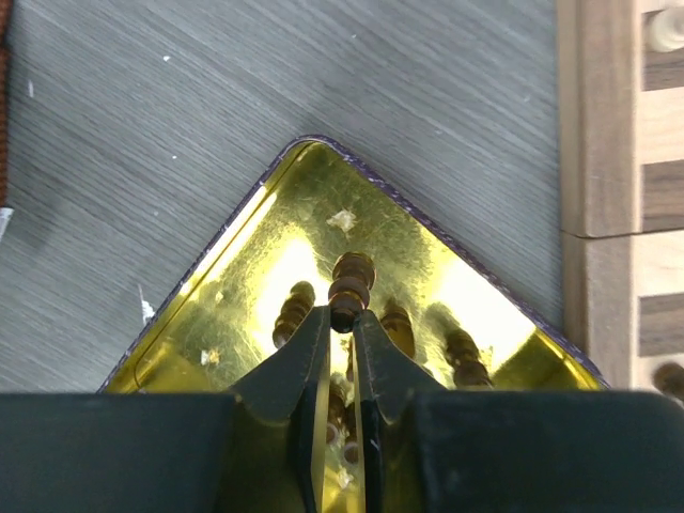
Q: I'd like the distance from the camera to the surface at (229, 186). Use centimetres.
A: 22.9 cm
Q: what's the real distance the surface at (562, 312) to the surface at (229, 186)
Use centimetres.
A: 18.0 cm
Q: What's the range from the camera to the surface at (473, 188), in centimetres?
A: 22.2 cm
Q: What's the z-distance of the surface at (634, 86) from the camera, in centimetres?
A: 18.4 cm
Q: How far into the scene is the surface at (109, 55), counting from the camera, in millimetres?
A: 219 mm
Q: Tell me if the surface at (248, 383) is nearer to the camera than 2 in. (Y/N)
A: N
